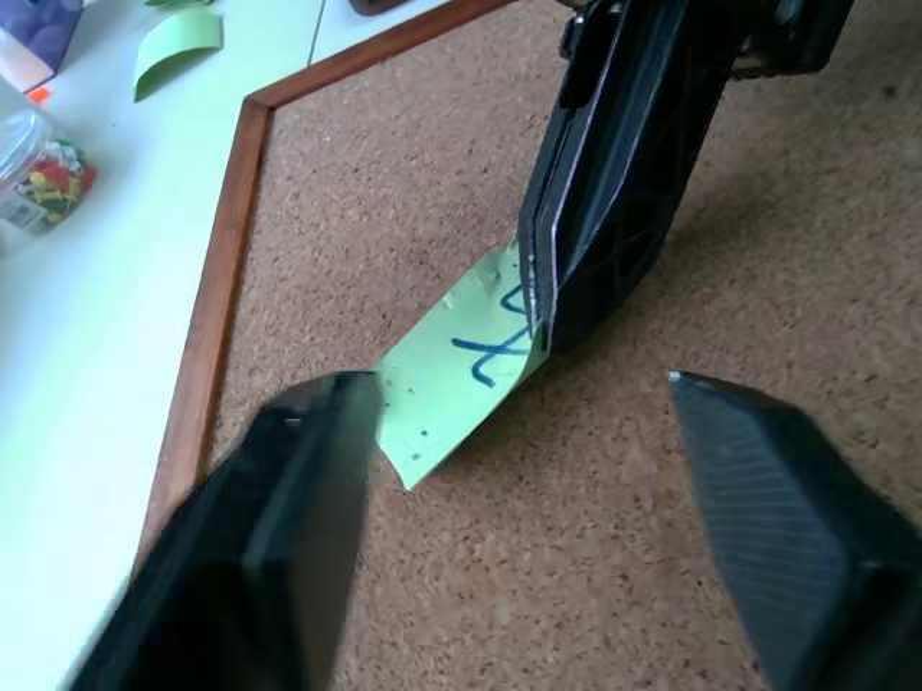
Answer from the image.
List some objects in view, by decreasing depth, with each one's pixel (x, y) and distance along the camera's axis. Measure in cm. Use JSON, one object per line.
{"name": "purple box", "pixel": [35, 35], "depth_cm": 44.4}
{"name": "clear plastic jar", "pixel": [43, 176], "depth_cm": 30.6}
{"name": "cork board", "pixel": [562, 544], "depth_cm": 12.1}

